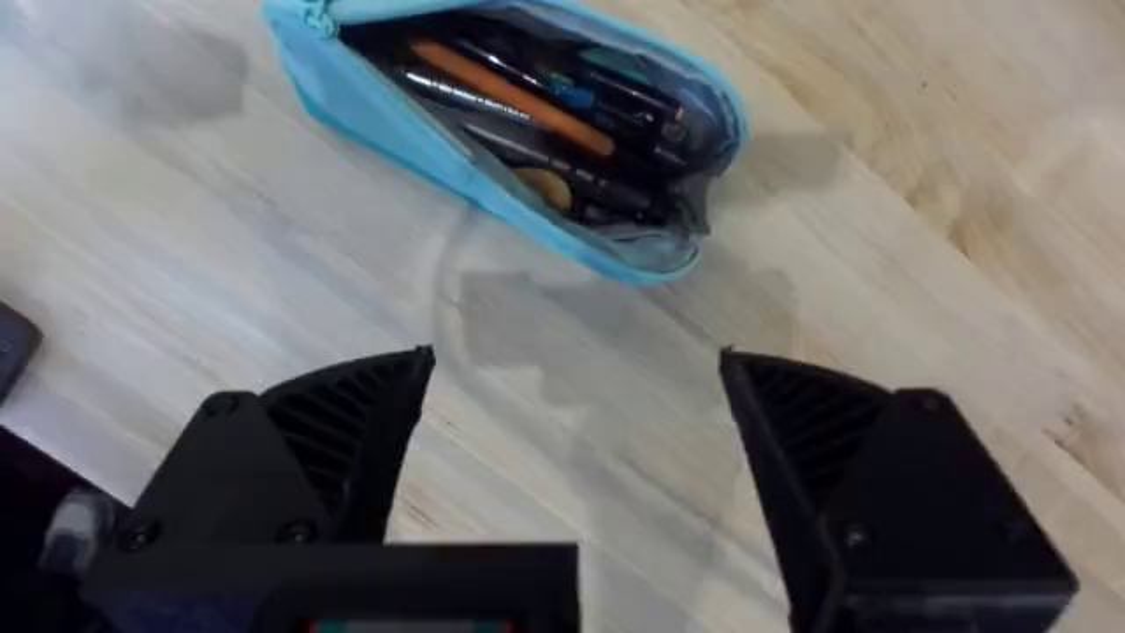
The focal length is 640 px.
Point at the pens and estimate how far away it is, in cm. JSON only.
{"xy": [528, 101], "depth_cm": 31.5}
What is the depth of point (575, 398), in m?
0.39
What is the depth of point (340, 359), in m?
0.39
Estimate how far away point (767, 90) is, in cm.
35.1
